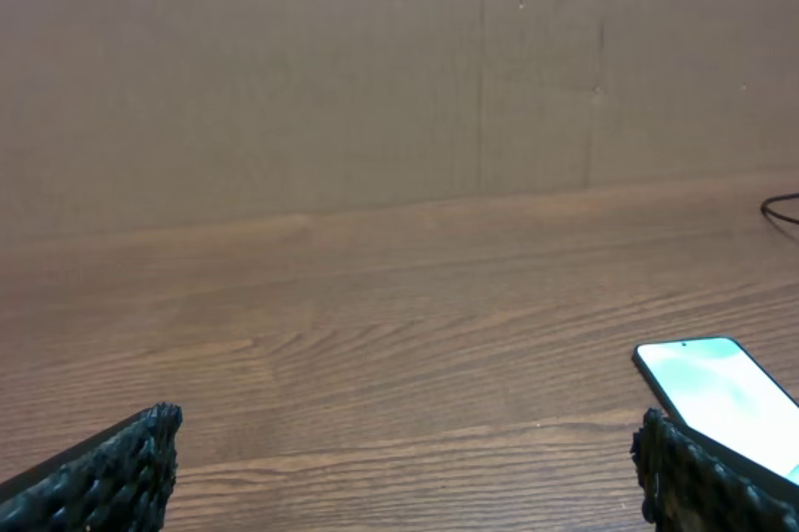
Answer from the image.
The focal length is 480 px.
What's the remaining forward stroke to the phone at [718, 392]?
About 17.0 cm, forward only.

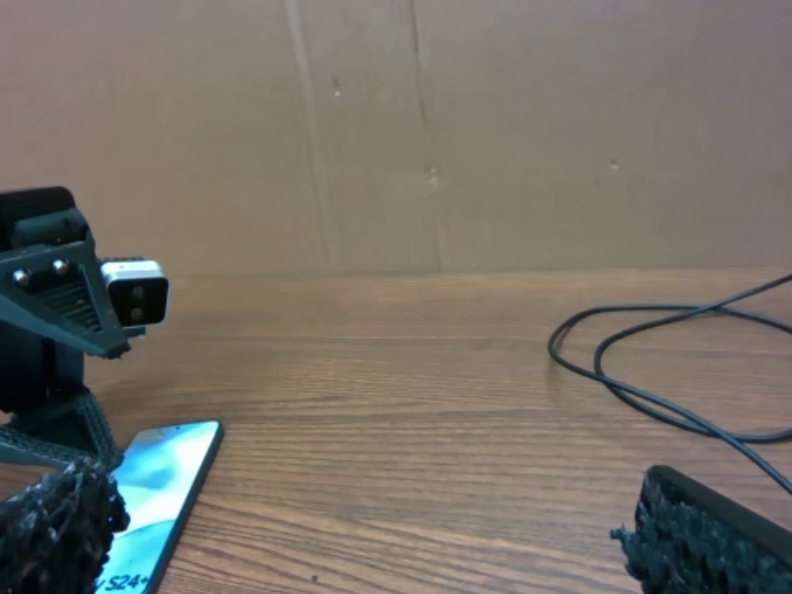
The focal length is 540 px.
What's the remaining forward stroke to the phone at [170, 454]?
About 24.4 cm, forward only.

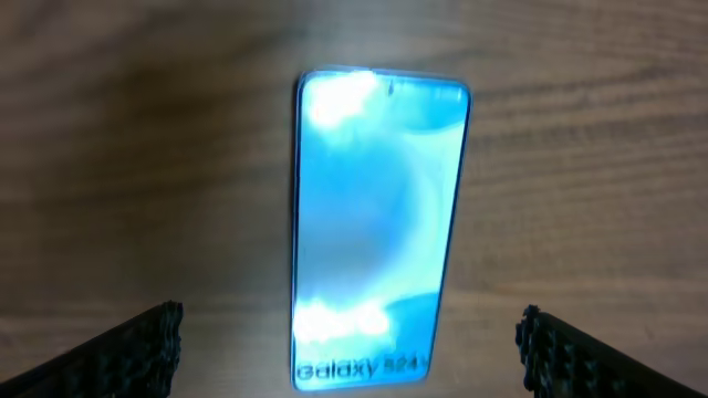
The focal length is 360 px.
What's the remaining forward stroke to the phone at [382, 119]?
About 7.8 cm, forward only.

